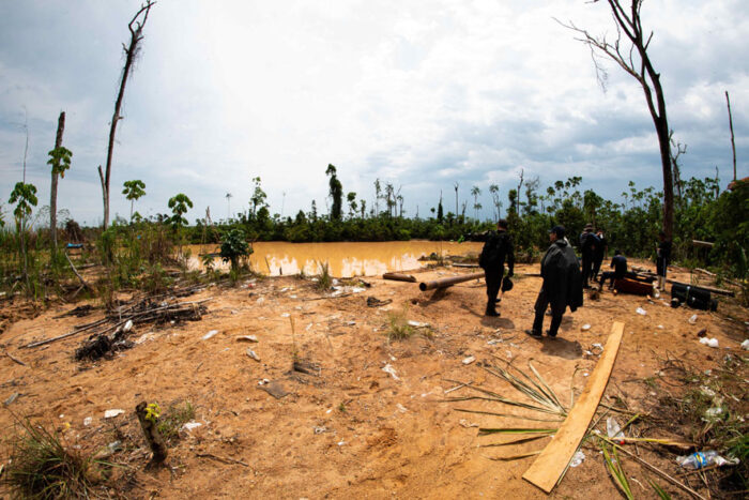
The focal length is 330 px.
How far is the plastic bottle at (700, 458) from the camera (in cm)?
238.1
